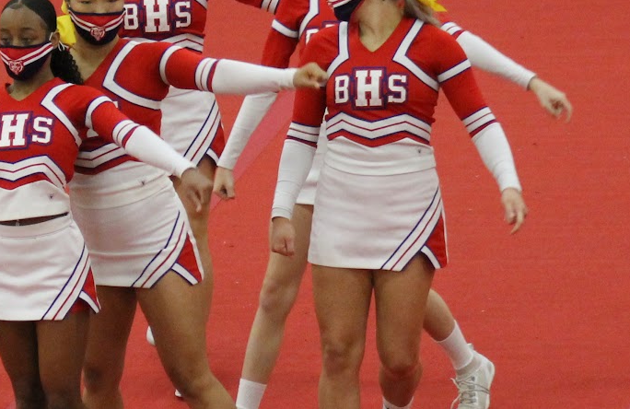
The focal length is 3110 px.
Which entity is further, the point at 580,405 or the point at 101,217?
the point at 580,405

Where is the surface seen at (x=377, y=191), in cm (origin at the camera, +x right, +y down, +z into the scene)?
(18, -4, 889)

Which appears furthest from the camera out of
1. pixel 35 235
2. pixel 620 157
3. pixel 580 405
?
pixel 620 157

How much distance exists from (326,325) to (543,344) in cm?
251

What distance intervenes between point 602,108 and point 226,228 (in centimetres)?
289

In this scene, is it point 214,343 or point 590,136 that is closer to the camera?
point 214,343

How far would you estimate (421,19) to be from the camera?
8838mm

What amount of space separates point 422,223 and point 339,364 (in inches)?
19.7

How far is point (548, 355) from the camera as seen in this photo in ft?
37.0

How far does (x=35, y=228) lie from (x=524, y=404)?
2778 millimetres

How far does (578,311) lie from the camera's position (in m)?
11.9

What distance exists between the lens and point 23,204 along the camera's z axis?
8.33 m

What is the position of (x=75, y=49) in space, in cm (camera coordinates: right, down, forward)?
(-69, -44, 888)

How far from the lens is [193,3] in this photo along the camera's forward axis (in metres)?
10.5

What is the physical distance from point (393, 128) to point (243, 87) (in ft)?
1.71

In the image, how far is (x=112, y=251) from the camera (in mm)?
8836

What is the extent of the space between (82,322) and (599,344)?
3.26 metres

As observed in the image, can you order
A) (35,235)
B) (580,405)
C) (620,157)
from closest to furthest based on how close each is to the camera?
(35,235), (580,405), (620,157)

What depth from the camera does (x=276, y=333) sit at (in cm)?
1019

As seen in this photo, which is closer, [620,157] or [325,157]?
[325,157]

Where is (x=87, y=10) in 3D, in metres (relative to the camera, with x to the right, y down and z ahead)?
(-0.63, -0.54, 8.58)

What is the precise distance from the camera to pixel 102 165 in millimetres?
8705

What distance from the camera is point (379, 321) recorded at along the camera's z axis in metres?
9.02
